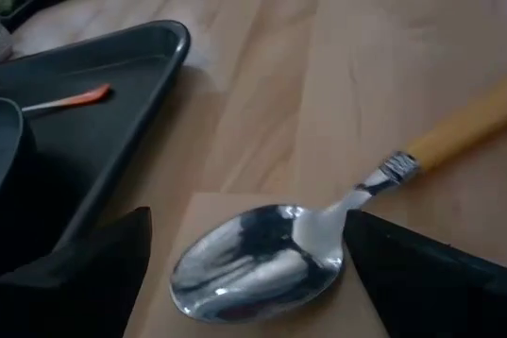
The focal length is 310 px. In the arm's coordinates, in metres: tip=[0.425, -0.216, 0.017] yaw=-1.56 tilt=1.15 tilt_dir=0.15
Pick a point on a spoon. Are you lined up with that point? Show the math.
Spoon: at (264, 260)
Spot straight below the gripper: (263, 244)
Error right in the picture ≈ 0.000 m
Error up in the picture ≈ -0.006 m
Picture right, in the arm's axes = (cos(yaw), sin(yaw)) = (cos(-1.56), sin(-1.56)) = (0.011, -1.000)
Picture up, in the arm's axes = (-sin(yaw), cos(yaw)) = (1.000, 0.011)
Move = error right * picture right + error up * picture up = 0.000 * (0.011, -1.000) + (-0.006) * (1.000, 0.011) = (-0.006, 0.000) m
New position = tip + move = (0.425, -0.216) + (-0.006, 0.000) = (0.419, -0.216) m
Distance to move = sqrt((-0.006)^2 + 0.000^2) = 0.006 m
Lined up (within 0.02 m)? 0.006 < 0.02, so yes
